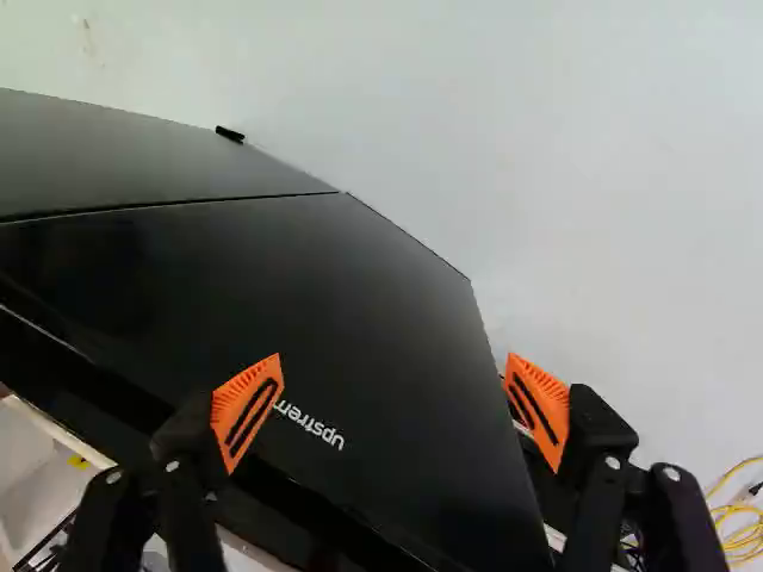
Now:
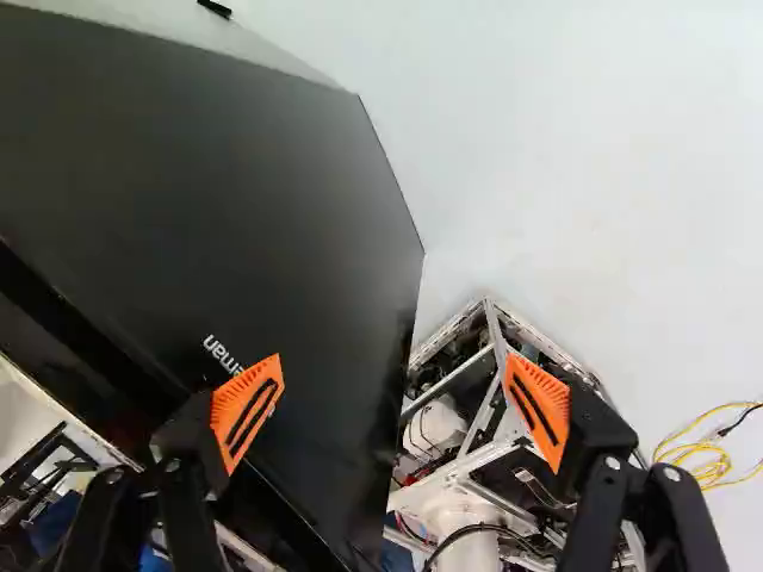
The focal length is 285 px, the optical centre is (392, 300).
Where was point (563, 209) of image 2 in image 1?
[541, 276]
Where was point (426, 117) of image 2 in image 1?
[408, 208]
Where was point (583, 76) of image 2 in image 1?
[540, 168]
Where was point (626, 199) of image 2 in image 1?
[599, 265]
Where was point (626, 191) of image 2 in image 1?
[597, 258]
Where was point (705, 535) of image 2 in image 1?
on the gripper
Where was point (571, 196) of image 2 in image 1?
[547, 265]
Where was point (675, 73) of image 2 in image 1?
[621, 158]
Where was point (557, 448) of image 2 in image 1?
on the gripper
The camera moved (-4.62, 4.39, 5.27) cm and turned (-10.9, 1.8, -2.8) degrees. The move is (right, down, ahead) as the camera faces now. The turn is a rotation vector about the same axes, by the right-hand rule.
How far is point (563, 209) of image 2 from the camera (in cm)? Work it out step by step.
Match in image 1: (541, 276)
Lens distortion: small
With the camera's turn undone = (541, 276) rotated by (10.9, -1.8, 2.8) degrees = (537, 228)
Parallax in x = 537 − 563 = -26 px
Pixels from centre = 537 − 392 = 145 px
Depth = (focal length × move right − pixels from centre × move ahead) ÷ parallax = (285 × (-4.62) − 145 × 5.27) ÷ (-26) = (-1316.7 − 764.15) ÷ (-26) = -2080.85 ÷ (-26) = 80.0 cm
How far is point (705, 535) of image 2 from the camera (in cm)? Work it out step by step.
Match in image 1: it moves with the camera, so can't triangulate
Depth by eye ≈ 8.0 cm
